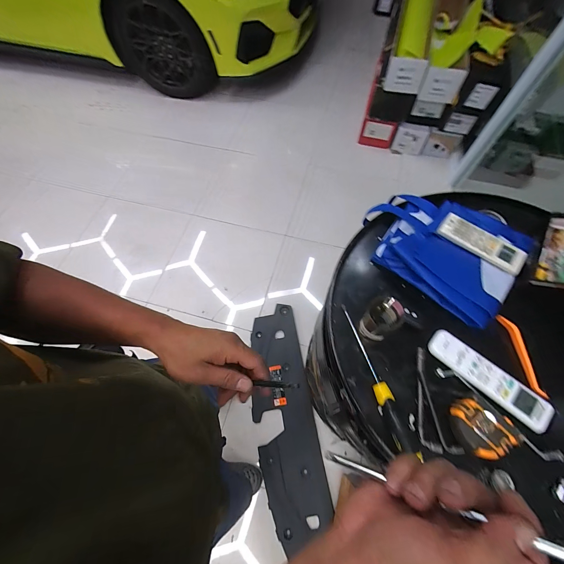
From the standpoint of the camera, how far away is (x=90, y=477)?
8.13 inches

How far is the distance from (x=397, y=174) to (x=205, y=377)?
2138 millimetres

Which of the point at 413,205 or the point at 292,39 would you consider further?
the point at 292,39

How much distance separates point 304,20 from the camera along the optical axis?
192.9 cm

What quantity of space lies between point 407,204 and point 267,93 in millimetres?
2194

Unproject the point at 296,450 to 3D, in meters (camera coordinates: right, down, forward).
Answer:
(0.062, 0.709, 1.134)

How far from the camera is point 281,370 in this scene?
1274 millimetres

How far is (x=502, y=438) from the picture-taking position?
0.375 metres

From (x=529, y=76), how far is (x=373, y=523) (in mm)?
1825

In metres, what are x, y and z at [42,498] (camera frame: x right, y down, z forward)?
(-0.156, 0.141, 0.176)

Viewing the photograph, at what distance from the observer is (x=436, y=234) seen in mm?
526

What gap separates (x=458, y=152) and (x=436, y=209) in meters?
1.604

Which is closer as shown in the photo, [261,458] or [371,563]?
[371,563]

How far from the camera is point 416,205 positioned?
0.570m

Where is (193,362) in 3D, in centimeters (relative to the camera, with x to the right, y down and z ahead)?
(-9.5, 8.7, 29.1)

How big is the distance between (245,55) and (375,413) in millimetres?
2604

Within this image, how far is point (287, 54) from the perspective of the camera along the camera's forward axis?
2070mm

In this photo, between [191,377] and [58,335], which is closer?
[191,377]

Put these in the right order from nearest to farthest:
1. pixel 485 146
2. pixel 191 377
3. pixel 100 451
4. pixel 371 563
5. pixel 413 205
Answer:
pixel 371 563
pixel 100 451
pixel 191 377
pixel 413 205
pixel 485 146

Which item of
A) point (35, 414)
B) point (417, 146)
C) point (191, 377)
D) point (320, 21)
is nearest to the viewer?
point (35, 414)

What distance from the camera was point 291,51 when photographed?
80.40 inches

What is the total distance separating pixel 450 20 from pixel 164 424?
2.576 metres

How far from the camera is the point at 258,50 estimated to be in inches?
80.16
